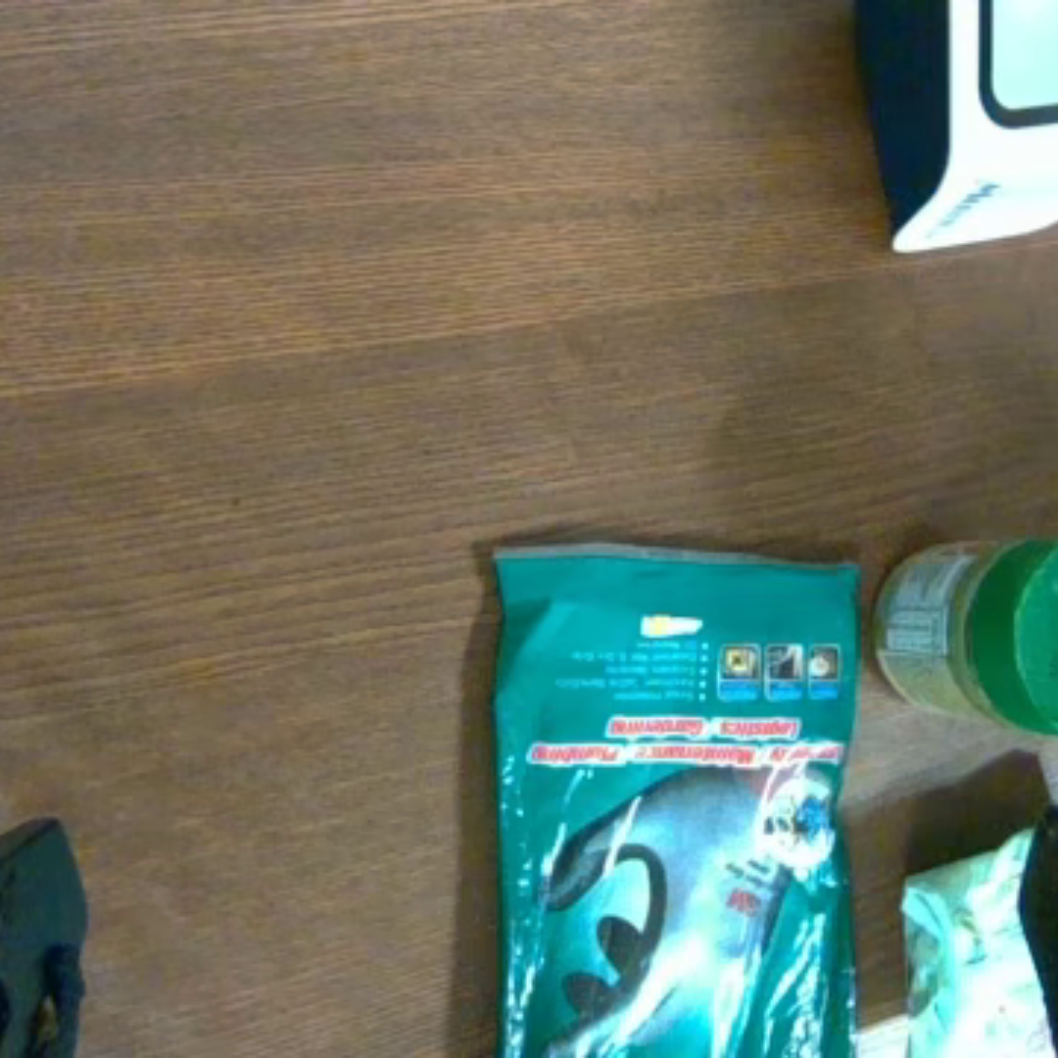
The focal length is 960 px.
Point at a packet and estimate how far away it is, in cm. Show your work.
Pixel: (677, 650)
Edge pixels: (501, 802), (836, 802)
Size in pixels = 836 - 501 = 335 px
Physical size ≈ 12.4 cm
Distance from the camera = focal length × physical size / size in pixels = 960 × 12.4 / 335 = 35.5 cm
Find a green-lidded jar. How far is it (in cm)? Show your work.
Pixel: (1030, 627)
Edge pixels: (1028, 542), (1028, 730)
Size in pixels = 730 - 542 = 188 px
Physical size ≈ 6.1 cm
Distance from the camera = focal length × physical size / size in pixels = 960 × 6.1 / 188 = 31.1 cm
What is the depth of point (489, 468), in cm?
34.8
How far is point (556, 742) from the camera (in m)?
0.333
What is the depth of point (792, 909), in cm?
34.8
